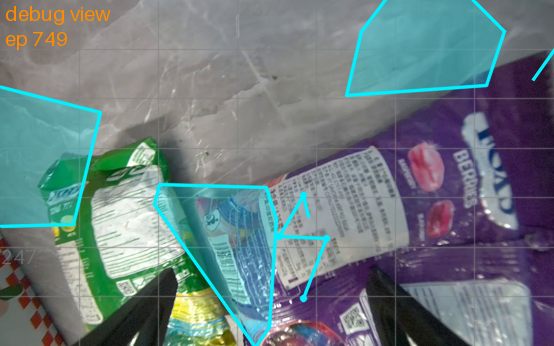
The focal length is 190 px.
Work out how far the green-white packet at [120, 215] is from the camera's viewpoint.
0.122 m.
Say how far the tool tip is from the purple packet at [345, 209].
0.048 m.
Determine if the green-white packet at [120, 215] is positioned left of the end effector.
Yes.
